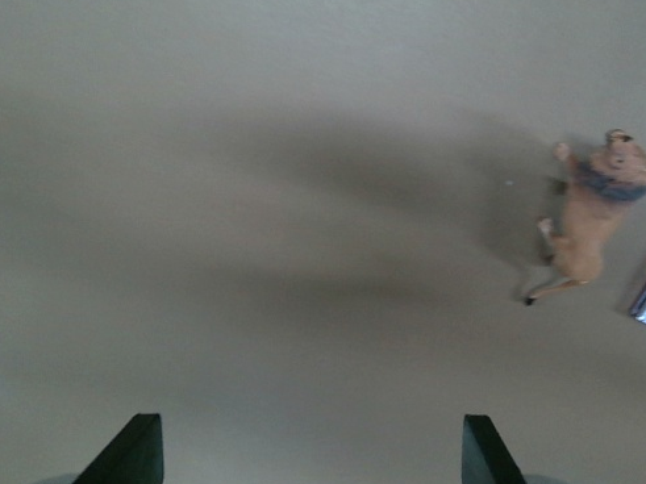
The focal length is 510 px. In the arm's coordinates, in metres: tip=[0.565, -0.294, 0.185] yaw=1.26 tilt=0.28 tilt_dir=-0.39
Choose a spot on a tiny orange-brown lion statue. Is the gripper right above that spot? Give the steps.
Tiny orange-brown lion statue: at (607, 182)
Going straight down, the gripper lands at: (335, 223)
Offset right in the picture: about 0.144 m
Offset up in the picture: about 0.044 m
Picture right, in the arm's axes = (cos(yaw), sin(yaw)) = (cos(1.26), sin(1.26)) = (0.306, 0.952)
Picture up, in the arm's axes = (-sin(yaw), cos(yaw)) = (-0.952, 0.306)
Move = offset right * picture right + offset up * picture up = 0.144 * (0.306, 0.952) + 0.044 * (-0.952, 0.306) = (0.002, 0.151) m
Target = tip + move = (0.565, -0.294) + (0.002, 0.151) = (0.567, -0.143) m
Distance to move = sqrt(0.002^2 + 0.151^2) = 0.151 m
Lined up (within 0.02 m)? 0.151 >= 0.02, so no
